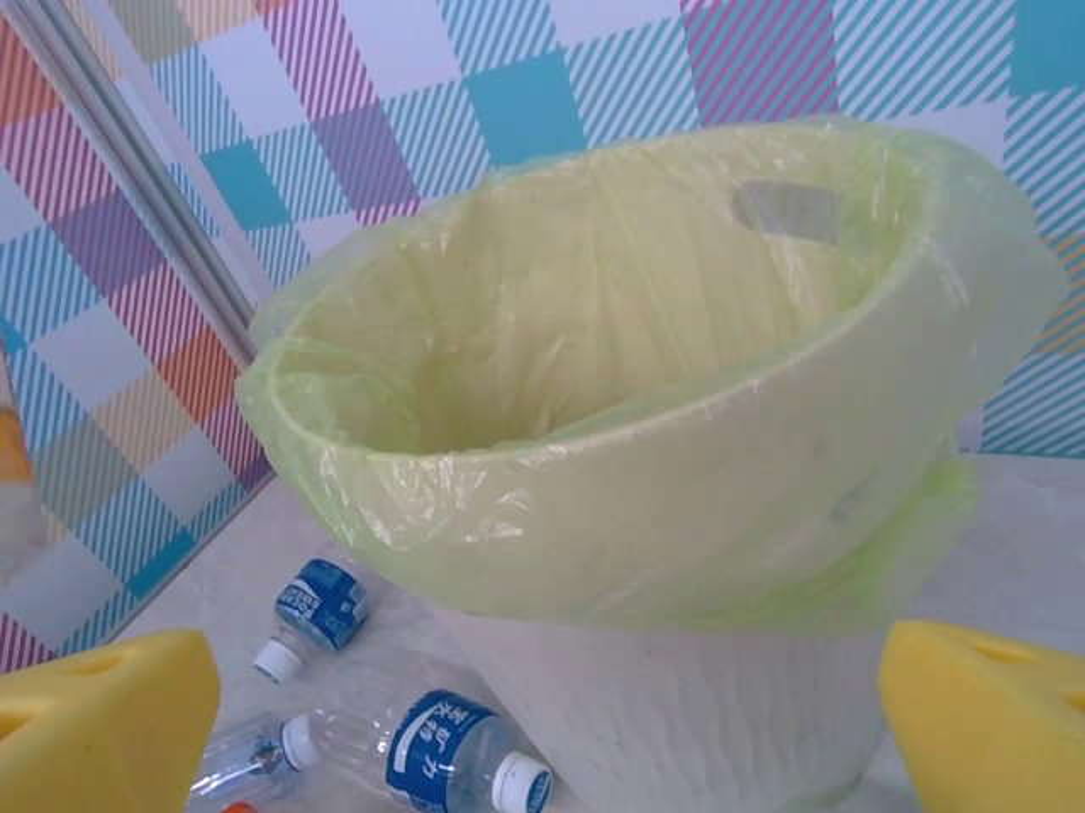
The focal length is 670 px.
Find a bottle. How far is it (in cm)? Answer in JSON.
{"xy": [322, 608], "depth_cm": 50.9}
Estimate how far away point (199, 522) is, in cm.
80.9
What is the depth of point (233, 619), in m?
0.61
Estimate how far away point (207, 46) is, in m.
0.60
